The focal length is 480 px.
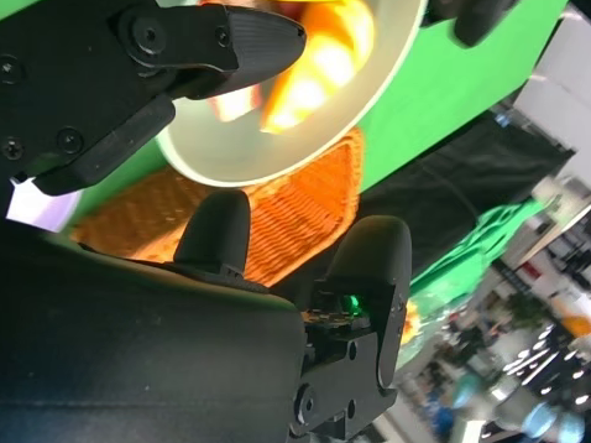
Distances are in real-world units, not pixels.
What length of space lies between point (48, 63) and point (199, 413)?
0.05 meters

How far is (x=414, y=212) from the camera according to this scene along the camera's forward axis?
1.02 metres

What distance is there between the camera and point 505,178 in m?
1.04

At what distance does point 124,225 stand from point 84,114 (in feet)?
1.01

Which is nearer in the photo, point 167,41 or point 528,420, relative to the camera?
point 167,41

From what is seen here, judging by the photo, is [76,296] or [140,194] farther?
[140,194]

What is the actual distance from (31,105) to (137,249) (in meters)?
0.27

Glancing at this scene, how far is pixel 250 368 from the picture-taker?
0.239 ft

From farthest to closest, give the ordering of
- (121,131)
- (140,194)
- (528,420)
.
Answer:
1. (528,420)
2. (140,194)
3. (121,131)

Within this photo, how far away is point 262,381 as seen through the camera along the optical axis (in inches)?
2.96

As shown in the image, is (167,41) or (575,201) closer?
(167,41)

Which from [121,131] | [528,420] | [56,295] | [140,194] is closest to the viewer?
[56,295]

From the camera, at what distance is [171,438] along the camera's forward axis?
0.202 ft

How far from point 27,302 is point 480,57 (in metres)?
0.70

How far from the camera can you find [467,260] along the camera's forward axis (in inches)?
41.06

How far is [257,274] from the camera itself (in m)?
0.54

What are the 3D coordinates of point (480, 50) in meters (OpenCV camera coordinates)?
(0.245, -0.228, 0.628)

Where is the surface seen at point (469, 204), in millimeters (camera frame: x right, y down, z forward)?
(369, -36, 1014)

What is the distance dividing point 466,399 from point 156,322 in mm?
1335

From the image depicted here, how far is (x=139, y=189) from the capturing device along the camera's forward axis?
0.39m

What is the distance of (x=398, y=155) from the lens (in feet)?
2.30

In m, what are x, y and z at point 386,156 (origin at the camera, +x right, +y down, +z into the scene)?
(0.128, -0.092, 0.678)

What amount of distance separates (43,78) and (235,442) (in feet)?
0.19
